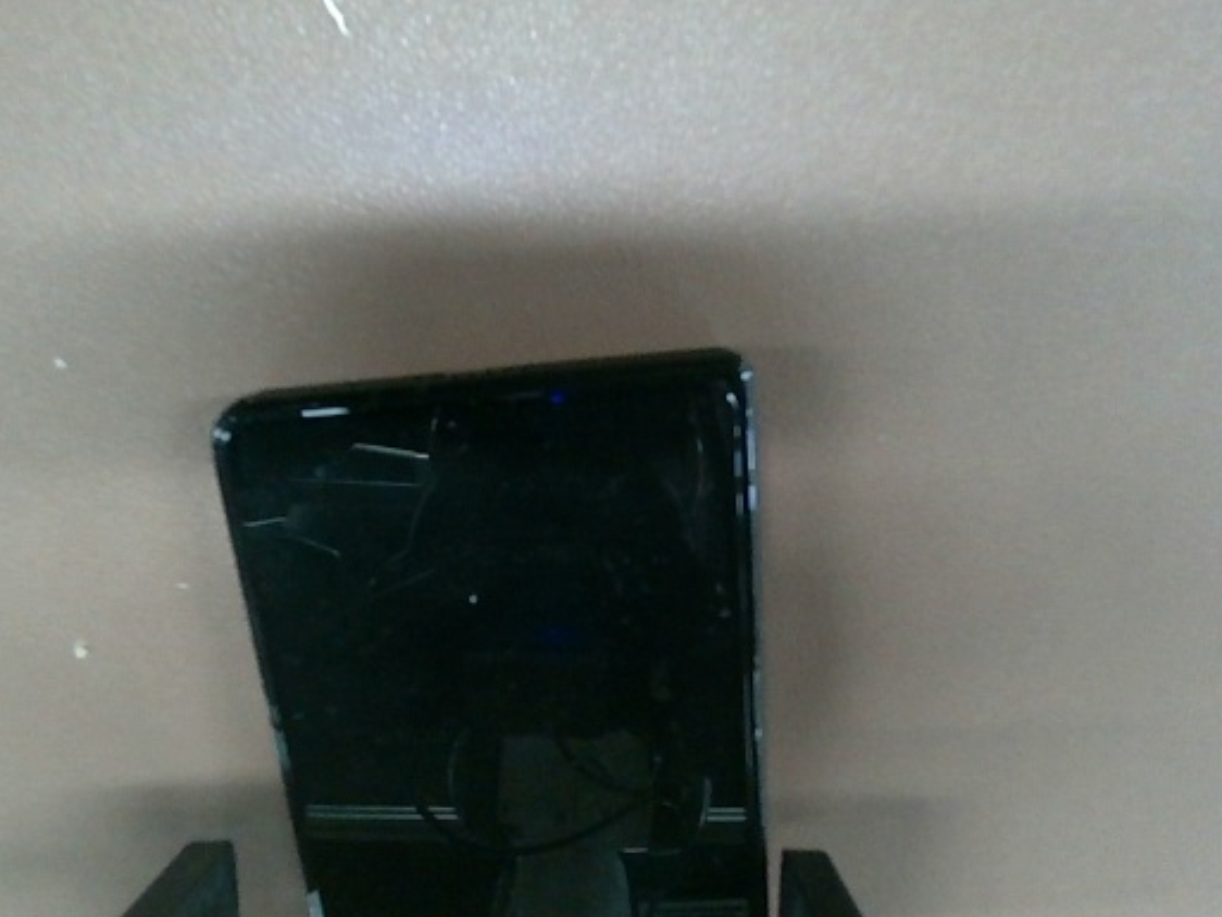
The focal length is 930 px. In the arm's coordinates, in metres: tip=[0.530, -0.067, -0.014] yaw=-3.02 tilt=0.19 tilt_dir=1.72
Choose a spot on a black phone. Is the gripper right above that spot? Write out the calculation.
Black phone: at (510, 720)
Where the gripper would land: (517, 870)
Error right in the picture ~ 0.002 m
Error up in the picture ~ 0.045 m
Picture right, in the arm's axes = (cos(yaw), sin(yaw)) = (cos(-3.02), sin(-3.02)) = (-0.993, -0.121)
Picture up, in the arm's axes = (-sin(yaw), cos(yaw)) = (0.121, -0.993)
Move = error right * picture right + error up * picture up = 0.002 * (-0.993, -0.121) + 0.045 * (0.121, -0.993) = (0.003, -0.045) m
New position = tip + move = (0.530, -0.067) + (0.003, -0.045) = (0.533, -0.112) m
Length of the move = sqrt(0.003**2 + (-0.045)**2) = 0.045 m
Lined up (within 0.02 m)? 0.045 >= 0.02, so no
